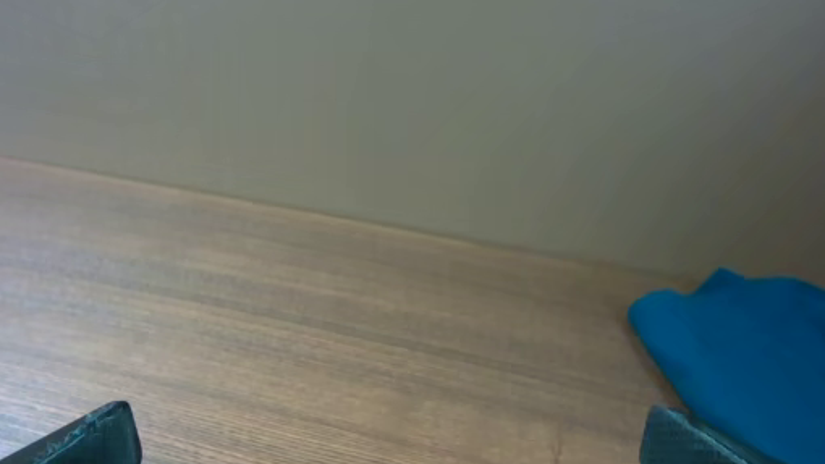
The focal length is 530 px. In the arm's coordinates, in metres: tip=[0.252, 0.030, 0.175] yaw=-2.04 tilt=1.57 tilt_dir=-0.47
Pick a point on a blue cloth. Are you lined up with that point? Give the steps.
Blue cloth: at (783, 371)
Spot straight below the gripper: below the image
Gap right in the image ≈ 0.318 m
Gap up in the image ≈ 0.258 m
Image right, in the arm's axes = (cos(yaw), sin(yaw)) = (cos(-2.04), sin(-2.04)) = (-0.452, -0.892)
Image up, in the arm's axes = (-sin(yaw), cos(yaw)) = (0.892, -0.452)
Move = gap right × image right + gap up × image up = 0.318 × (-0.452, -0.892) + 0.258 × (0.892, -0.452) = (0.086, -0.400) m
New position = tip + move = (0.252, 0.030) + (0.086, -0.400) = (0.338, -0.370) m
Length of the move = √(0.086² + (-0.400)²) = 0.409 m
Lined up (within 0.02 m)? 0.409 ≥ 0.02, so no
